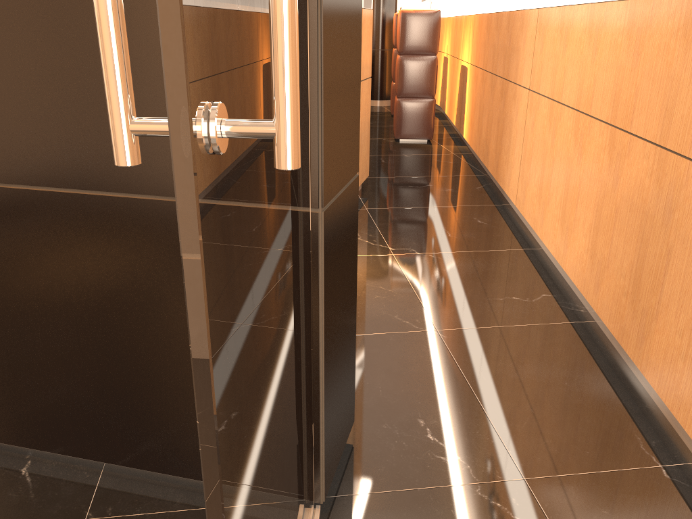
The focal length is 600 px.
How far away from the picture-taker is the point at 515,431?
213 cm

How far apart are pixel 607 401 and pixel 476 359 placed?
0.54 metres

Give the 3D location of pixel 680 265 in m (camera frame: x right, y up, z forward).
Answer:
(1.13, -0.02, 2.03)

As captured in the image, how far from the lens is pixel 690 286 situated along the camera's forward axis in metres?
1.97

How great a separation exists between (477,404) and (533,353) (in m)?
0.50

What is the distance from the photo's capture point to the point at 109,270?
63.2 inches

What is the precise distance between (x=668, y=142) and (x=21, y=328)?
2225 millimetres

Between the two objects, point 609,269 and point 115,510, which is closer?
point 115,510

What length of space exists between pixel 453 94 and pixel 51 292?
23.6ft

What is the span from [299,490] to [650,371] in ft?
5.01

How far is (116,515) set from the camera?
5.73ft

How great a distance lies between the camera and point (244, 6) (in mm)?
650

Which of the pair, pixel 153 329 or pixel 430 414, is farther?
pixel 430 414

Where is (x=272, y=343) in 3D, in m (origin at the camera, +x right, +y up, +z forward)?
(-0.11, -0.13, 0.91)

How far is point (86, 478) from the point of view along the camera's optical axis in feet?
6.20

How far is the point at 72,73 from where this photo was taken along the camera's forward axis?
1.43 metres

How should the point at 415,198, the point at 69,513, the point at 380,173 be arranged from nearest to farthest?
the point at 69,513, the point at 415,198, the point at 380,173

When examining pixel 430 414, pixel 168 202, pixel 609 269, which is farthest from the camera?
pixel 609 269

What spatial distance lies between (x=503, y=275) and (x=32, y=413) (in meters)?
2.49

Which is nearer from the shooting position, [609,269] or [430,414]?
[430,414]

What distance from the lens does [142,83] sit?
1.39 m

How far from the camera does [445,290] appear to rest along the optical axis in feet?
10.6

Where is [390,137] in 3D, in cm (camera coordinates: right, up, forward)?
(56, 155, 762)
